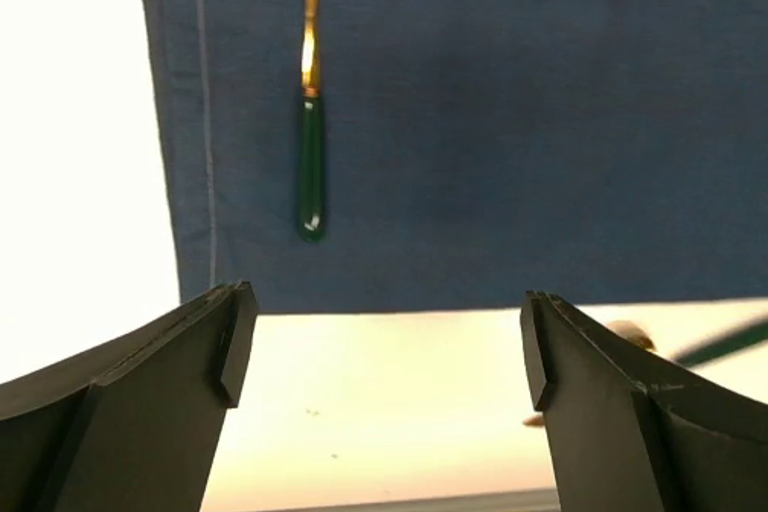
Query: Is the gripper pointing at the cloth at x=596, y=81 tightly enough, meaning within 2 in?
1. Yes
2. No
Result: 2
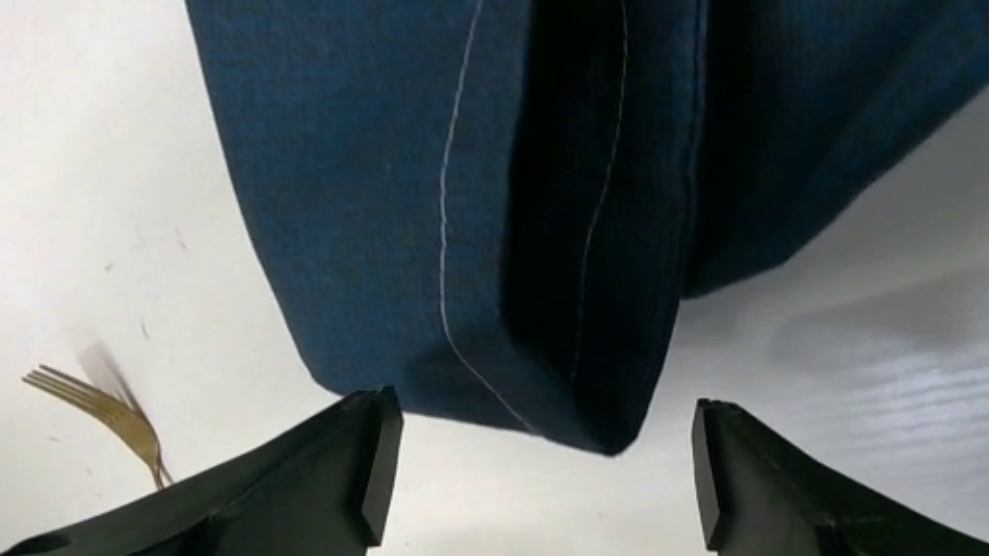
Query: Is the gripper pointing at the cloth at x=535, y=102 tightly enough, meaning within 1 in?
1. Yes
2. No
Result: 2
